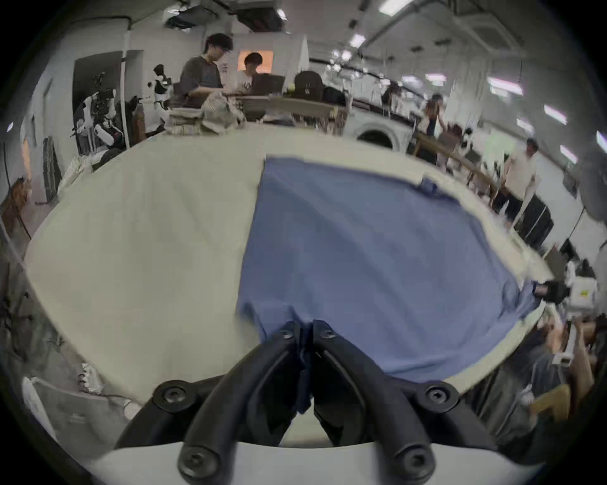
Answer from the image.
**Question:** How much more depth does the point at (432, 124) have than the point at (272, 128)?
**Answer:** 95.6 cm

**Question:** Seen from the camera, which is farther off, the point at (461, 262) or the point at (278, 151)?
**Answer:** the point at (278, 151)

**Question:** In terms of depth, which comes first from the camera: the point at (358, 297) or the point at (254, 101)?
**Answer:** the point at (358, 297)

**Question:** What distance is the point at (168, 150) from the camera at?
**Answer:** 39.4 cm

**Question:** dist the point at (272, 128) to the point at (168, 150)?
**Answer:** 50.1 cm

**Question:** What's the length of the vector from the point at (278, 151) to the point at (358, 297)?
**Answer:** 43.5 cm

